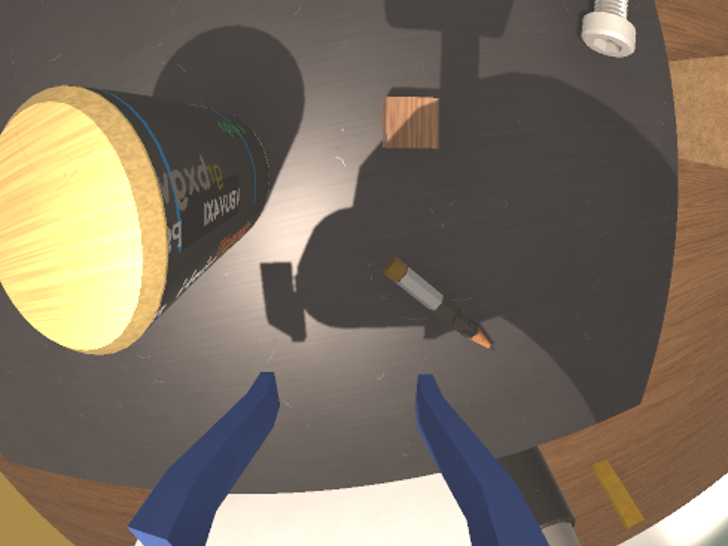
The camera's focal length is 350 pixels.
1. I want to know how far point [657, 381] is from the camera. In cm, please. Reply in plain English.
From where the picture was taken, point [657, 381] is about 146.1 cm away.
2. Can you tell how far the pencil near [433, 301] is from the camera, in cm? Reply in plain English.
The distance from the camera to the pencil near [433, 301] is 18.1 cm.
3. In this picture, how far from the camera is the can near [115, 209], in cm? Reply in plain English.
Along the camera's viewing axis, the can near [115, 209] is 6.1 cm out.
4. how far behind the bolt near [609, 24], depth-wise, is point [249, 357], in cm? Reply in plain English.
With the bolt near [609, 24] set to zero depth, point [249, 357] sits at 9.1 cm.
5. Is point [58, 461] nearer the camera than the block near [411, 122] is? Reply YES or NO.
NO
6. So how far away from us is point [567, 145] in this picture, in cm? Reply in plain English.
Relative to the camera, point [567, 145] sits at a depth of 16.2 cm.
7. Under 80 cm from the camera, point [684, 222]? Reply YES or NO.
NO
